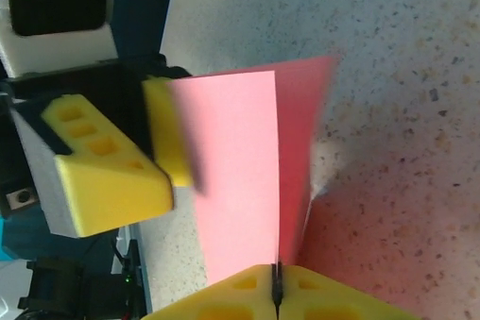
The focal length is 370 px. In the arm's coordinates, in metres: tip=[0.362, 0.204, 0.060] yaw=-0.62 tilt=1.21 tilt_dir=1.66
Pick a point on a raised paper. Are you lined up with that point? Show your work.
Raised paper: at (239, 163)
Spot straight below the gripper: (425, 280)
Error right in the image ≈ -0.030 m
Error up in the image ≈ 0.040 m
Image right, in the arm's axes = (cos(yaw), sin(yaw)) = (cos(-0.62), sin(-0.62)) = (0.814, -0.581)
Image up, in the arm's axes = (-sin(yaw), cos(yaw)) = (0.581, 0.814)
Move = error right × image right + error up × image up = -0.030 × (0.814, -0.581) + 0.040 × (0.581, 0.814) = (-0.001, 0.050) m
Target = tip + move = (0.362, 0.204) + (-0.001, 0.050) = (0.361, 0.254) m
Distance to move = √((-0.001)² + 0.050²) = 0.050 m
Lined up (within 0.02 m)? 0.050 ≥ 0.02, so no
